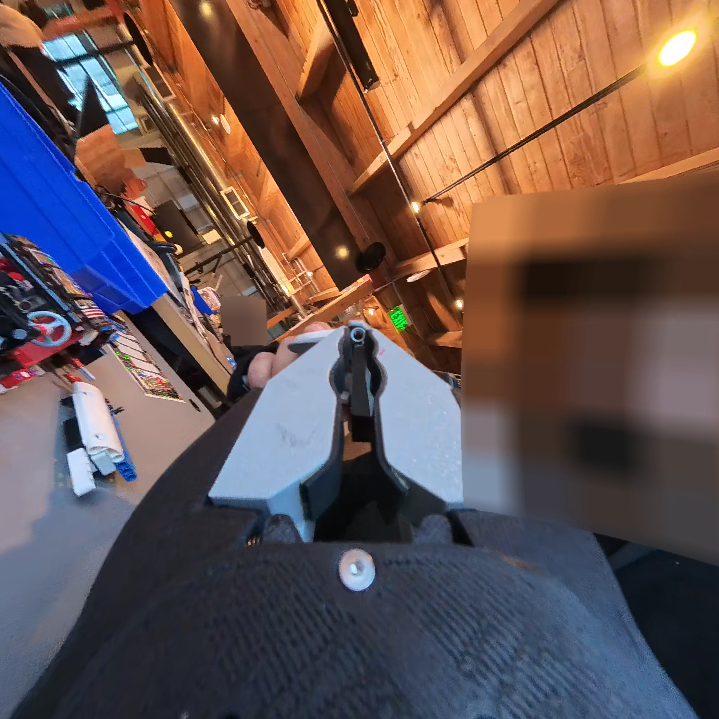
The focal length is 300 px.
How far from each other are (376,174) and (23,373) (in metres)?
4.07

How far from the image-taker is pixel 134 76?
493.7 centimetres

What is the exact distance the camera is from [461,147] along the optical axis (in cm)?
282.9

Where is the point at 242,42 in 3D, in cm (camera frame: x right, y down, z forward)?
(-136.2, -370.5, 352.1)

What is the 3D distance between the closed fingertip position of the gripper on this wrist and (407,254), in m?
4.49

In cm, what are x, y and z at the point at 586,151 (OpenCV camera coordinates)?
(163.0, -149.6, 216.5)

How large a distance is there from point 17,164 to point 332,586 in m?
0.60

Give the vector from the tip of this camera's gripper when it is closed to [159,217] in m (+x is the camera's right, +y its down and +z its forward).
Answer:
(-3.108, -2.196, 4.542)

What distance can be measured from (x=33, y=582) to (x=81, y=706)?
0.17 meters

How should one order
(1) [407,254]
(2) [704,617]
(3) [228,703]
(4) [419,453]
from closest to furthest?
1. (3) [228,703]
2. (4) [419,453]
3. (2) [704,617]
4. (1) [407,254]

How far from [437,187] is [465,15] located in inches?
49.37

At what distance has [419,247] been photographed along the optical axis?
13.295ft

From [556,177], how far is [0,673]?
128.16 inches

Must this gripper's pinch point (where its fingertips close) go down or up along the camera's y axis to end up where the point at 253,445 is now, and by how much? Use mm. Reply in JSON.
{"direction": "down", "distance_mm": 37}

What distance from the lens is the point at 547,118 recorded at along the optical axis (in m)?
2.22

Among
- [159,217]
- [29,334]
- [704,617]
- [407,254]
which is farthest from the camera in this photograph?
[159,217]

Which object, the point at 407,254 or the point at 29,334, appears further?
the point at 407,254

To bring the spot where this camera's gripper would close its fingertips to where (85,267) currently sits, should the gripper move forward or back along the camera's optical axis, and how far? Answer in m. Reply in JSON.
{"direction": "forward", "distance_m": 0.231}

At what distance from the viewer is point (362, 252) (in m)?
4.30

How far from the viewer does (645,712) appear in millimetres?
38

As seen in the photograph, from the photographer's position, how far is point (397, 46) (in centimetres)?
270.4

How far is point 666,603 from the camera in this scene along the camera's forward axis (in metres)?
0.22

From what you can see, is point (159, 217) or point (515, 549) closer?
point (515, 549)

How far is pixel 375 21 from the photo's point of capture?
2.71 metres

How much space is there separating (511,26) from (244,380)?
2.77 meters

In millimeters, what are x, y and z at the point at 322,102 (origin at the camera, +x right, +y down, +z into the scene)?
(-459, -3205, 3756)

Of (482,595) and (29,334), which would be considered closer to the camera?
(482,595)
